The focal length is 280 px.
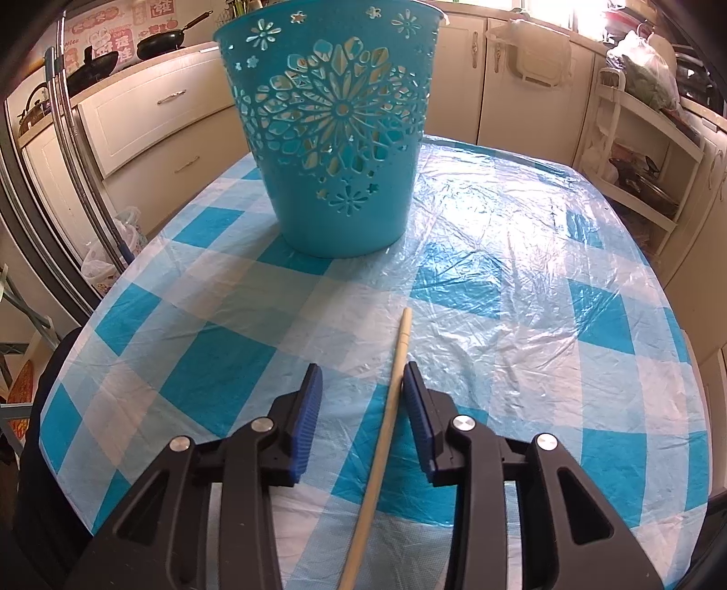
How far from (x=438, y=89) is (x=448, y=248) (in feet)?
2.982

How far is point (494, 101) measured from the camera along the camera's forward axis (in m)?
0.674

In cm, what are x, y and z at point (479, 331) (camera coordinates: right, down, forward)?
(6.4, 1.5, 14.4)

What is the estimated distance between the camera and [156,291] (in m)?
0.175

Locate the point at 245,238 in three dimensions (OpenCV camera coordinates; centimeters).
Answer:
(-9.6, -5.4, 20.9)

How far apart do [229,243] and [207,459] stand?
7.15 inches

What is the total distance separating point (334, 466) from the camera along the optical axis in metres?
0.103

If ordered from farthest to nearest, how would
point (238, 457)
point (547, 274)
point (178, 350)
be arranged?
point (547, 274), point (178, 350), point (238, 457)

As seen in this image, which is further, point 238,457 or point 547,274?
point 547,274

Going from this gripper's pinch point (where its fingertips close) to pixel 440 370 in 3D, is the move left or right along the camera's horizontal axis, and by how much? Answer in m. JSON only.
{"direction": "right", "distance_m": 0.037}

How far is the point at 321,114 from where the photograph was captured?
4.20 inches

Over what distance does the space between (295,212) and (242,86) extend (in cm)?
8.4

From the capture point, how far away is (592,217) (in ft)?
0.705

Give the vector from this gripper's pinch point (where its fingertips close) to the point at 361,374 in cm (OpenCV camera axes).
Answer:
(-0.2, -0.3, 0.3)

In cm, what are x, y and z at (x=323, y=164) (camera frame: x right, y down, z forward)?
(-2.0, -7.1, 13.0)

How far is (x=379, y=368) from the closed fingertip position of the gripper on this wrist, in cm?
0.9

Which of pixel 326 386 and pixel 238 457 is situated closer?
pixel 238 457

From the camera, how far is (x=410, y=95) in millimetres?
111

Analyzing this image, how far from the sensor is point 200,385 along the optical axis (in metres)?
0.128

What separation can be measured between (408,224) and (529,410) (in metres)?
0.156

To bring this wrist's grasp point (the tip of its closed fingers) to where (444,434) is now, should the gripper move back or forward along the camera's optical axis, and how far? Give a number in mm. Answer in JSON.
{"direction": "back", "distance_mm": 55}

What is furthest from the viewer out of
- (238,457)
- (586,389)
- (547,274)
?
(547,274)

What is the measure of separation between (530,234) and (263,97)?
21.4 cm

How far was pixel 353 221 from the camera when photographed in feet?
0.533

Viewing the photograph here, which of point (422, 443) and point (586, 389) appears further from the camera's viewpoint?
point (586, 389)

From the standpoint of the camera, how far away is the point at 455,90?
70.7cm

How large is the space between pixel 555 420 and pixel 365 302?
123mm
